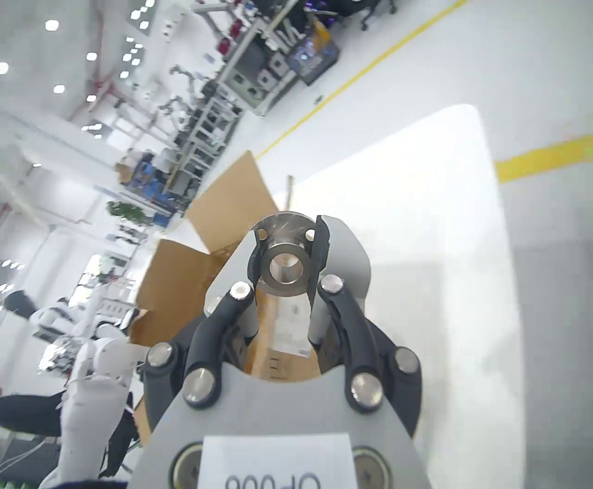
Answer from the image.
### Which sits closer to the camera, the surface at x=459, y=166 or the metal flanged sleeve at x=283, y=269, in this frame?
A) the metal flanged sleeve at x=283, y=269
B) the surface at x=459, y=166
A

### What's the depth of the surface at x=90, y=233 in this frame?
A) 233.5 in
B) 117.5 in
A

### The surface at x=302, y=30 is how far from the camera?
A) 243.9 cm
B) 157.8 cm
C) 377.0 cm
A

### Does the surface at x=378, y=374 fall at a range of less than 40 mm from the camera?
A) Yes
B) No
B

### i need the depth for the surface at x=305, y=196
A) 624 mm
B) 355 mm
A

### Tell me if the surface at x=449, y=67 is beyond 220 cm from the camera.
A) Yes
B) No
B

